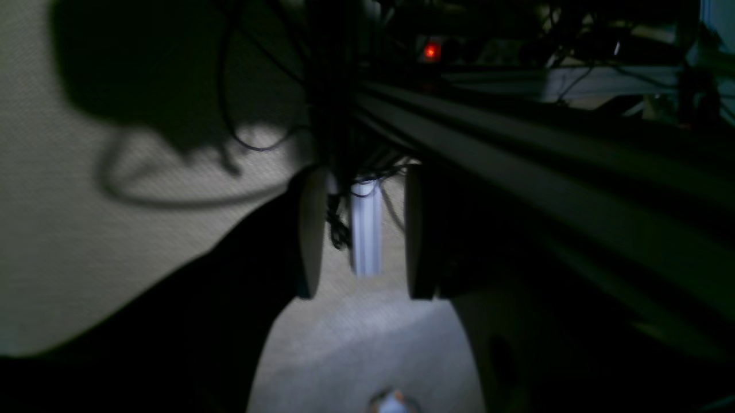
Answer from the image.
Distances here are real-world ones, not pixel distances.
How far is pixel (105, 201) away from pixel (88, 199)? Tell me briefly.

1.3 centimeters or so.

Distance of pixel (105, 201) from the lens? Tell me briefly.

Estimated at 26.4 centimeters.

What is the depth value of pixel (13, 116)? Tell me briefly.

Its depth is about 22.9 centimeters.

Estimate how far from the lens pixel (88, 199) is. Tell me briefly.

About 26.1 centimeters from the camera.

